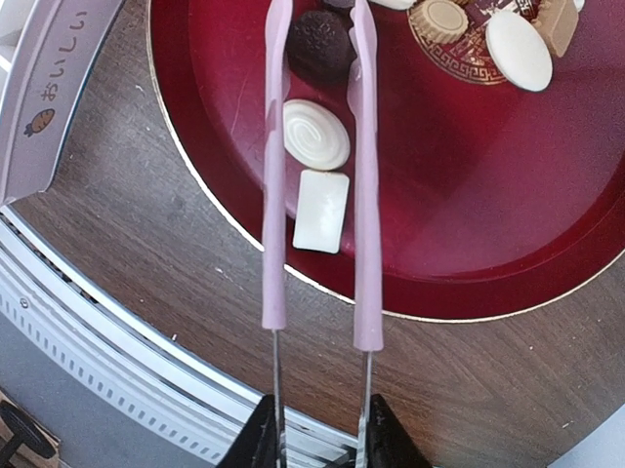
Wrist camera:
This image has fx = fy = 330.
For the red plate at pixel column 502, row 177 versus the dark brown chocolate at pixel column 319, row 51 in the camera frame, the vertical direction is down.
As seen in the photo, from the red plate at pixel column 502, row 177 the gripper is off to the left.
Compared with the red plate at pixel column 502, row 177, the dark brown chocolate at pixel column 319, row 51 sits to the left in the photo.
